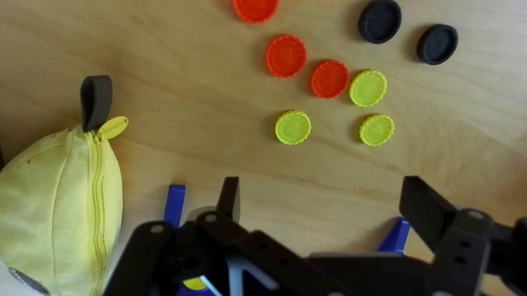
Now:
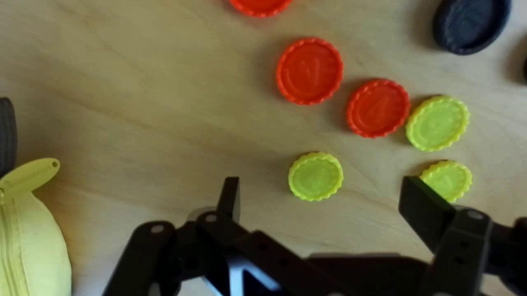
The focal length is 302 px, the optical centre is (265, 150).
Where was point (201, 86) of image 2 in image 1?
[218, 67]
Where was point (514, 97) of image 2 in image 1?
[413, 69]
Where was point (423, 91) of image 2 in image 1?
[356, 67]
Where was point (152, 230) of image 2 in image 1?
on the gripper
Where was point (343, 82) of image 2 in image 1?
[307, 62]
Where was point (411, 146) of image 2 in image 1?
[353, 104]
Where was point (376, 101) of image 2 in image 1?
[328, 74]
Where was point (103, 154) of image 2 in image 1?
[152, 116]
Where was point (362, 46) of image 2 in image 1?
[317, 39]
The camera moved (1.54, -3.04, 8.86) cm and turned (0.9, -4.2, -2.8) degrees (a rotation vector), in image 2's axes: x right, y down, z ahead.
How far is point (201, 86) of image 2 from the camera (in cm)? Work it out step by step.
Match in image 1: (218, 67)
Lens distortion: small
Corrected for the turn = (218, 67) rotated by (-0.9, 4.2, 2.8) degrees = (245, 71)
Shift in x = 245 − 201 = 44 px
Pixels from centre = 245 − 265 = -20 px
Depth = (focal length × move right − pixels from centre × move ahead) / shift = (302 × 1.54 − (-20) × 8.86) / 44 = (465.08 − (-177.2)) / 44 = 642.28 / 44 = 14.6 cm
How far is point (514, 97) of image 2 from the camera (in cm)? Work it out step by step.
Match in image 1: (413, 69)
Lens distortion: small
Corrected for the turn = (413, 69) rotated by (-0.9, 4.2, 2.8) degrees = (445, 79)
Shift in x = 445 − 514 = -69 px
Pixels from centre = 445 − 265 = 180 px
Depth = (focal length × move right − pixels from centre × move ahead) / shift = (302 × 1.54 − 180 × 8.86) / (-69) = (465.08 − 1594.8) / (-69) = -1129.72 / (-69) = 16.4 cm
